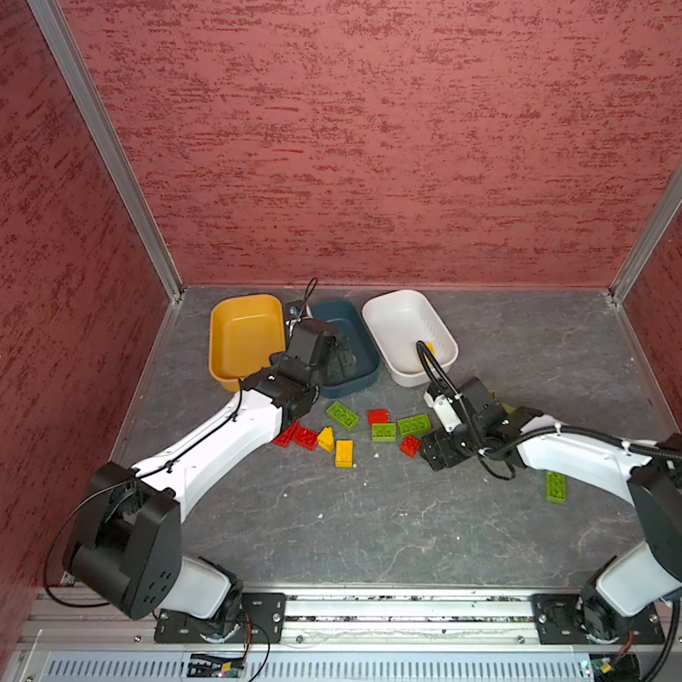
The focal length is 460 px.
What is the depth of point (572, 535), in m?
0.843
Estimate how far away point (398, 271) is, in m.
1.237
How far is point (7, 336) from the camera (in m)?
0.707
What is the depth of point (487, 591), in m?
0.792
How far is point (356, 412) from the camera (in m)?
0.993
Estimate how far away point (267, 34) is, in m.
0.796
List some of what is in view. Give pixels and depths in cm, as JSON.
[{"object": "yellow upright brick", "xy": [344, 449], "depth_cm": 94.2}, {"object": "red brick left cluster", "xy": [306, 439], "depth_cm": 94.6}, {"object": "green tilted brick", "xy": [337, 410], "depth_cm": 98.5}, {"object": "green brick under red", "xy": [379, 431], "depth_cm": 95.9}]
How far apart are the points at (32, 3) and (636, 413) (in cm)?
134.8
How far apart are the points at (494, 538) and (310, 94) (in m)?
0.887
